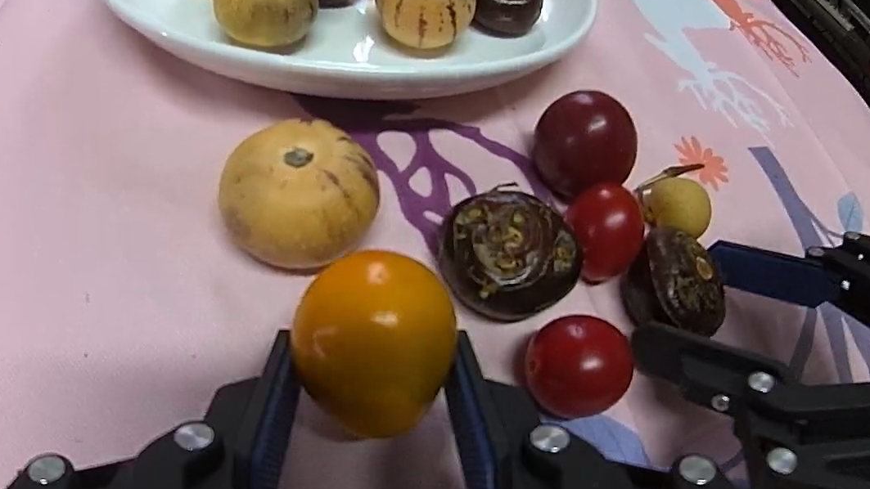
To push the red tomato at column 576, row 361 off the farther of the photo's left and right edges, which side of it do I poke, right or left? right
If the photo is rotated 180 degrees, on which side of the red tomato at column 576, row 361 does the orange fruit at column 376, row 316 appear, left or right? right
